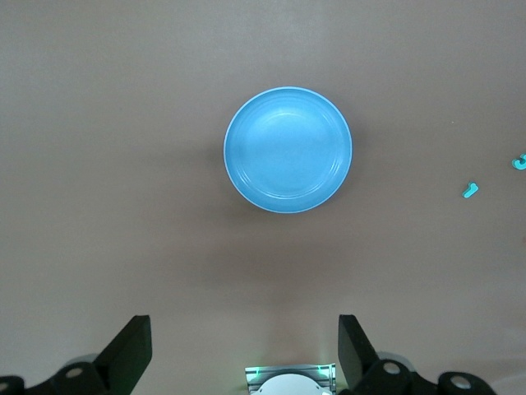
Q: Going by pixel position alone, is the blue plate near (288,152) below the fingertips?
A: no
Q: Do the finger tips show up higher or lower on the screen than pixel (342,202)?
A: lower
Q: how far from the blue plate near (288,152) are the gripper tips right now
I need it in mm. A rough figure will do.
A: 374
